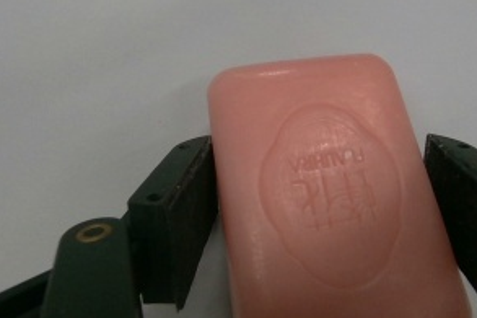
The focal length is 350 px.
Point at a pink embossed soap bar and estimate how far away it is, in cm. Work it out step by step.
Position in the image: (344, 269)
Opposite edges: (223, 215), (430, 191)
Span in the image = √((430 − 223)² + (215 − 191)²) = 208 px
Real span ≈ 4.6 cm
Depth = focal length × real span ÷ span in the image = 350 × 4.6 ÷ 208 = 7.7 cm
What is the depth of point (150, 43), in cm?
12.7
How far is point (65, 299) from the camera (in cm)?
5.0
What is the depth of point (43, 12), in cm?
12.9
